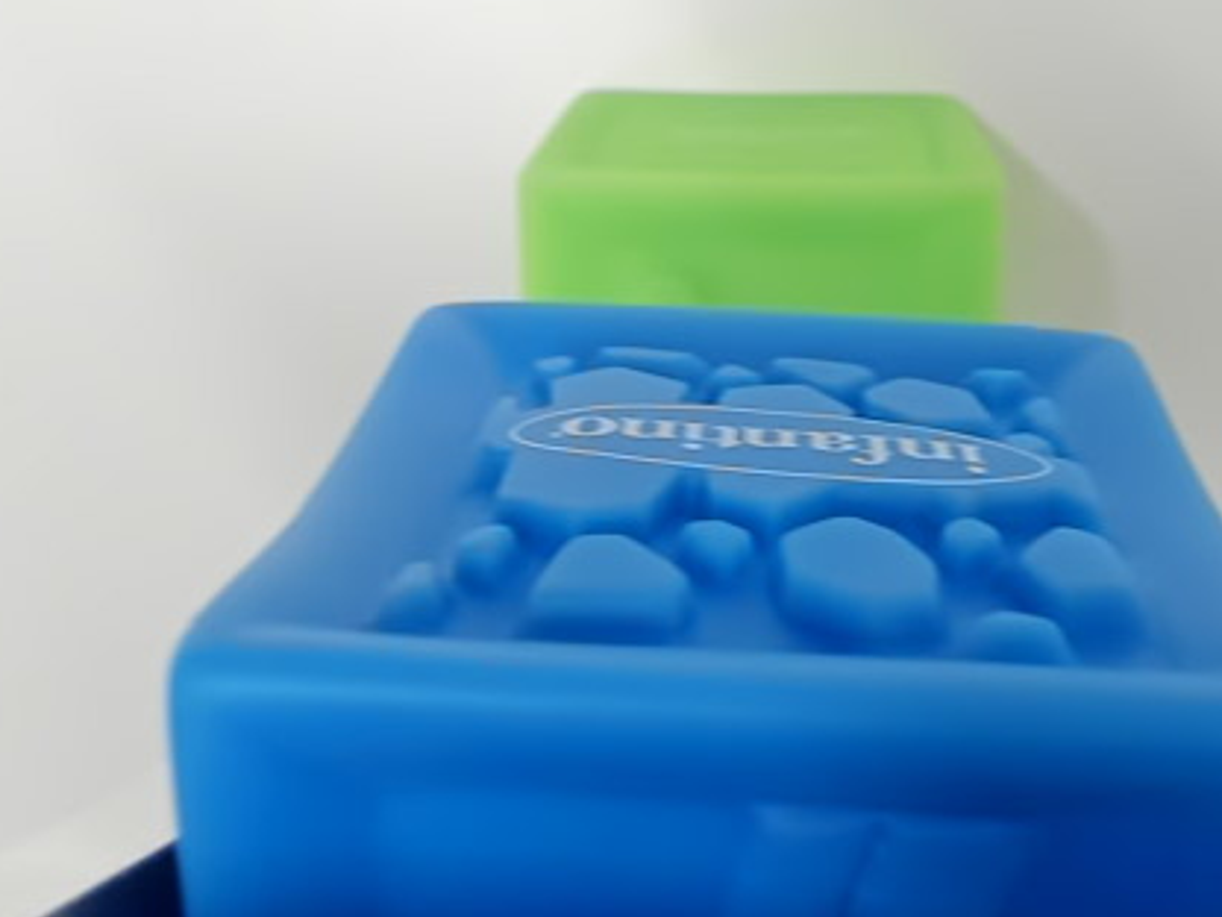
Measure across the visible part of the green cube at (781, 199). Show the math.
Physical size ≈ 5.2 cm
Edges: (521, 187), (999, 209)
Apparent size = √((999 − 521)² + (209 − 187)²) = 479 px
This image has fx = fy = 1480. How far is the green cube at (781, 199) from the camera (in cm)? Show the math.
Depth = focal length × physical size / apparent size = 1480 × 5.2 / 479 = 16.1 cm
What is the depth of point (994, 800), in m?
0.070
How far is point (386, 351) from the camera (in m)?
0.218
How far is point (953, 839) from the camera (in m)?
0.071
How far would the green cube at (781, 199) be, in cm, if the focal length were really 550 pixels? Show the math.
Depth = focal length × physical size / apparent size = 550 × 5.2 / 479 = 6.0 cm
